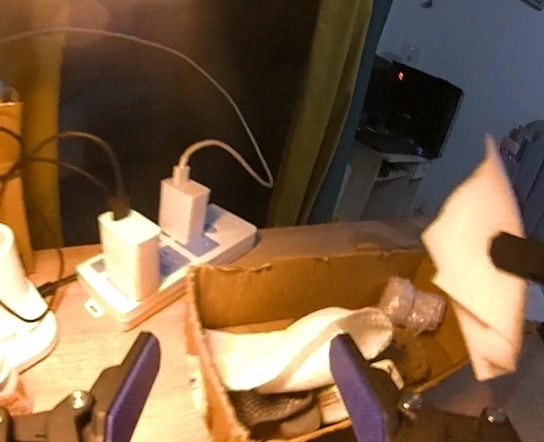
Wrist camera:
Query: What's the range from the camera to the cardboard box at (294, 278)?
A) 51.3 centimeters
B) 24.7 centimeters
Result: B) 24.7 centimeters
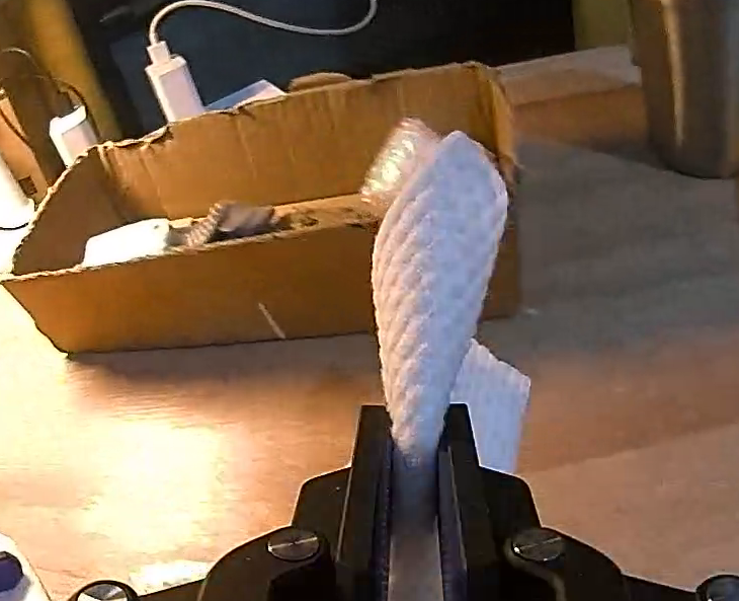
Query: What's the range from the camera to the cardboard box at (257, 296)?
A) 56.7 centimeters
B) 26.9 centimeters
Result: B) 26.9 centimeters
